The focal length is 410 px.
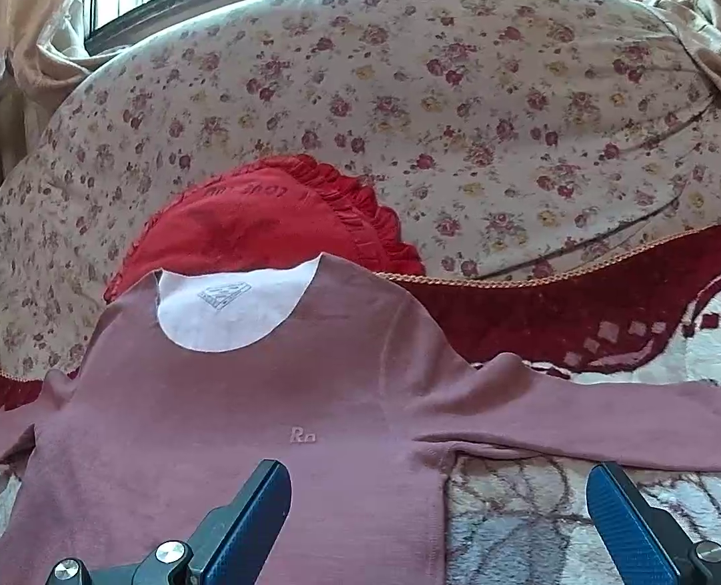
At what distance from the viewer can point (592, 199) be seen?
1.486ft

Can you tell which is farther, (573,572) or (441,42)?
(441,42)

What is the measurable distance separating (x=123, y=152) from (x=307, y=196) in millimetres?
414

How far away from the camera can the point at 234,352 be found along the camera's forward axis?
34.6cm

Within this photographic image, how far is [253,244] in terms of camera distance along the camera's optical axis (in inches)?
16.54

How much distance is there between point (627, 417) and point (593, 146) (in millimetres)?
398

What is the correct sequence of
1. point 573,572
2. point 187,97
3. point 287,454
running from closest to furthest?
point 573,572 → point 287,454 → point 187,97

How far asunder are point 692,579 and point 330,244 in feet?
1.297

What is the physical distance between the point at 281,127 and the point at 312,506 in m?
0.488

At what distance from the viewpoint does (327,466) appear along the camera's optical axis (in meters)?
0.261

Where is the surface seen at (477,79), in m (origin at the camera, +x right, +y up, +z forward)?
(0.141, 0.292, 0.487)

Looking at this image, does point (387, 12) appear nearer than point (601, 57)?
No

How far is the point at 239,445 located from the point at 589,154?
544 millimetres

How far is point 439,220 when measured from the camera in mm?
482

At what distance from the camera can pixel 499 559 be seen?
17.6cm

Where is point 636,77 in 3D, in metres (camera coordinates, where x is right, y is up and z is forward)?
(0.368, 0.331, 0.434)

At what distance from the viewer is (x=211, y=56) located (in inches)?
21.76

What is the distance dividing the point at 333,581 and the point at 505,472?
130mm

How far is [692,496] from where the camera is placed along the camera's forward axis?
0.173 m

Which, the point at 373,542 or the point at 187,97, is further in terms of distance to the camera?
the point at 187,97

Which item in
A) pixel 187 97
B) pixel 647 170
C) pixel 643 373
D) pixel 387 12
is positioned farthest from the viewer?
pixel 187 97

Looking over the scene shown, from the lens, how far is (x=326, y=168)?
50.0 cm

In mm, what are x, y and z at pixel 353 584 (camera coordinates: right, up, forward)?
(-9, -147, 173)
